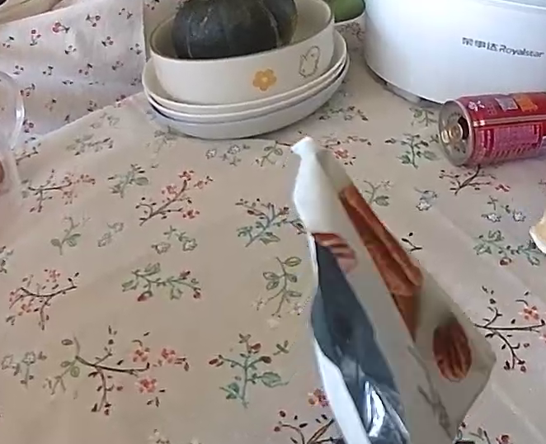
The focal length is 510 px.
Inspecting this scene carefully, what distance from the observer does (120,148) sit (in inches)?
16.73

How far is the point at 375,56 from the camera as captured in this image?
1.436ft

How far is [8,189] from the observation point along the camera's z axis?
1.339 ft

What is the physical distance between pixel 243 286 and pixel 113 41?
1.149 feet

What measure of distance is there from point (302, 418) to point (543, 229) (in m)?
0.185

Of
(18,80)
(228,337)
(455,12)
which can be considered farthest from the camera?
(18,80)

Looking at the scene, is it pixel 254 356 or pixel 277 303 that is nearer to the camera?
pixel 254 356

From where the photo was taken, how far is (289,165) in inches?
14.75

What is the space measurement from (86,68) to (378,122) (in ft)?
1.040

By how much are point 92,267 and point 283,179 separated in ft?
0.475

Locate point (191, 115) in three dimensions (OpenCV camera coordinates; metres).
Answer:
(-0.064, -0.082, 0.381)

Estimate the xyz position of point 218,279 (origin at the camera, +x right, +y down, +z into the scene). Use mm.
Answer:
(-32, 33, 298)

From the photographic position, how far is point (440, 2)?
350 millimetres

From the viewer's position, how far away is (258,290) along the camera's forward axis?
0.948 ft

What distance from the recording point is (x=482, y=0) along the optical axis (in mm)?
331

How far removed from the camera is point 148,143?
1.381 ft

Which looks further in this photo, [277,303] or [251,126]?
[251,126]

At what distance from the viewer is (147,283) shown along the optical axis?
0.303 m

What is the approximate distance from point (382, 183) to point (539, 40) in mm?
171

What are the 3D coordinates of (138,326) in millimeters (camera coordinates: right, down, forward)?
(-79, 55, 280)

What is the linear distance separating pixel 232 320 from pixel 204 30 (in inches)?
8.72

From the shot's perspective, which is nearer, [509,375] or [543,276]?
[509,375]

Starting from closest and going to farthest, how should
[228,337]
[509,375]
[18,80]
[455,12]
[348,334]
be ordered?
[348,334] < [509,375] < [228,337] < [455,12] < [18,80]
